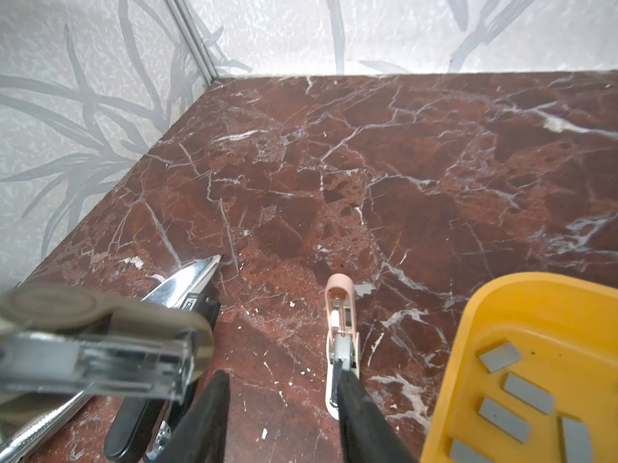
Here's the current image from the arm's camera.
Q: Which would a tape measure from the camera show a bigger reading for, the beige stapler at pixel 111,316 or the staples?
A: The staples.
Q: Would a block dropped immediately to the image-right of the beige stapler at pixel 111,316 crowd the space between the beige stapler at pixel 111,316 and the staples?
A: Yes.
Q: If you nudge a selection box from the little pink stapler at pixel 339,305 to the staples on this image using arrow keys, do you press left or right?
A: Right.
Q: If a depth map placed the staples at the distance where the beige stapler at pixel 111,316 really is, would the mapped distance for the staples be too low or too high?
A: Too low.
